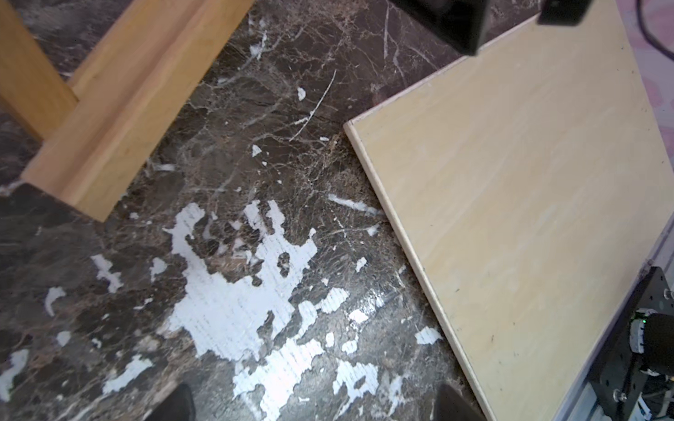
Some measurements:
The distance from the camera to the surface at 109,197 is 11.5 centimeters.
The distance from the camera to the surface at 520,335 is 29.3 centimeters.
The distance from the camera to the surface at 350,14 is 24.6 centimeters.
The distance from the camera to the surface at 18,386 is 12.7 centimeters.
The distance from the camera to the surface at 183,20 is 13.0 centimeters.
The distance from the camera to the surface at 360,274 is 22.5 centimeters.
